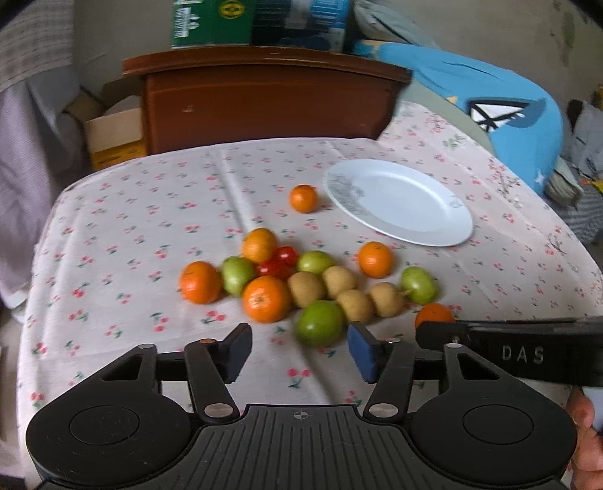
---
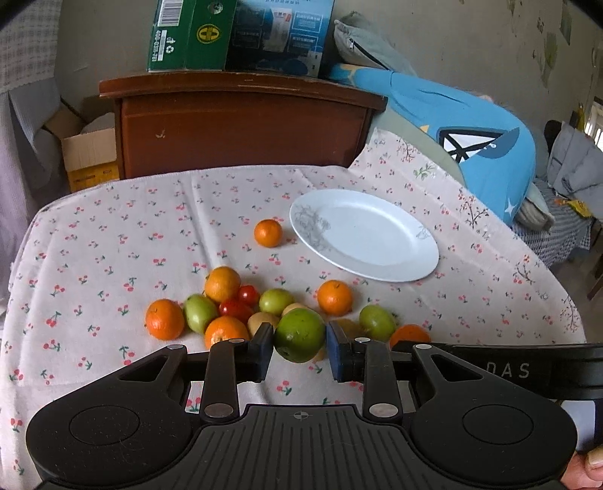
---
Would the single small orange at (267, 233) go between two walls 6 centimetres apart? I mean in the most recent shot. yep
